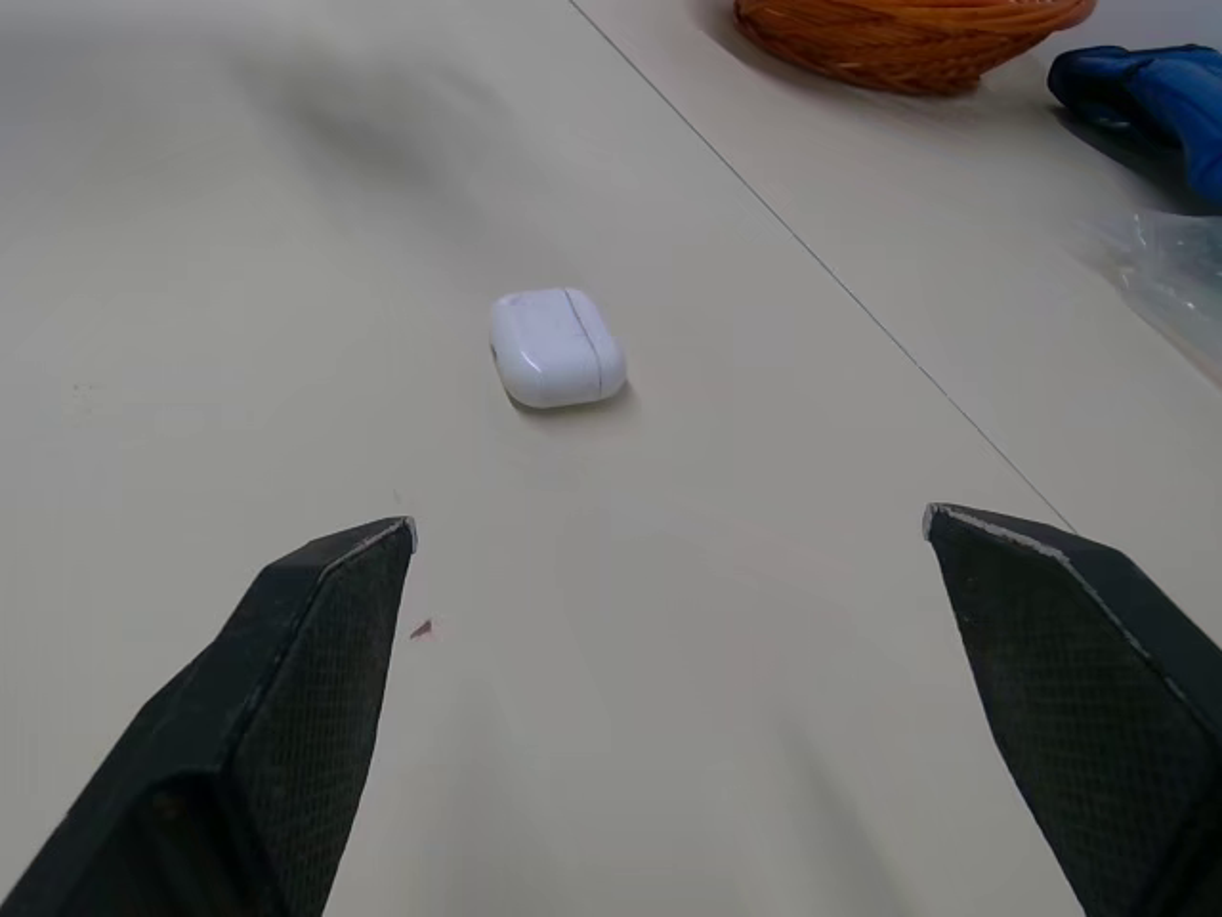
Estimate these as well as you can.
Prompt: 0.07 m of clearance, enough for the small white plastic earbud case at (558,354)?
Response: Yes

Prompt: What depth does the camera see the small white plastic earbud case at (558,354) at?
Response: 24.3 cm

